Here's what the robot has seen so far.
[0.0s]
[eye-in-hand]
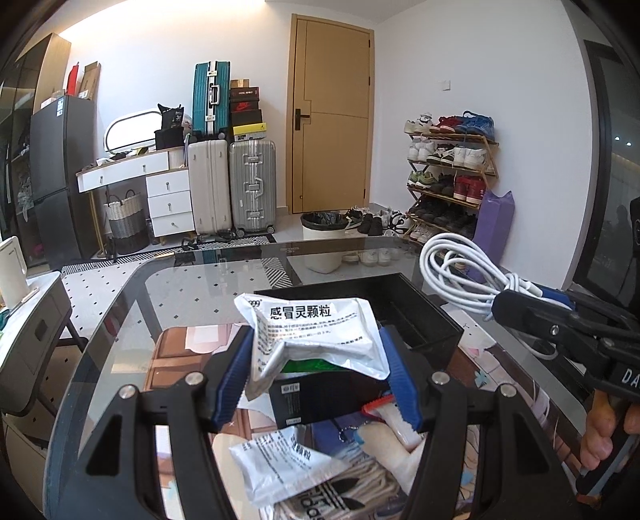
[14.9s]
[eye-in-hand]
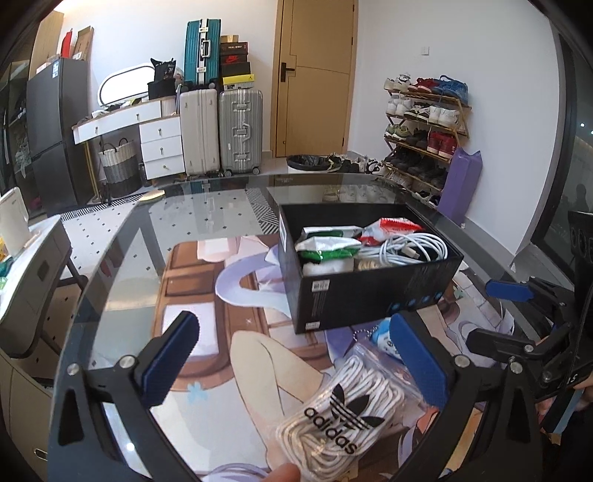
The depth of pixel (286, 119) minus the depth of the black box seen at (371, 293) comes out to 1.96 m.
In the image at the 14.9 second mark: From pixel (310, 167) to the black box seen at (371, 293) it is 1.08 m.
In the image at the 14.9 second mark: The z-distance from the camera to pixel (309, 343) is 0.19 m.
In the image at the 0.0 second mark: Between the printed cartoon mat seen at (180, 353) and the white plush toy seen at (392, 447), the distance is 0.25 m.
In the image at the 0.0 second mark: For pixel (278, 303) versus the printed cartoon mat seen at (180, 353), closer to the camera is pixel (278, 303).
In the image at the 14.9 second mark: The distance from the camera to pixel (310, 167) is 1.16 m.
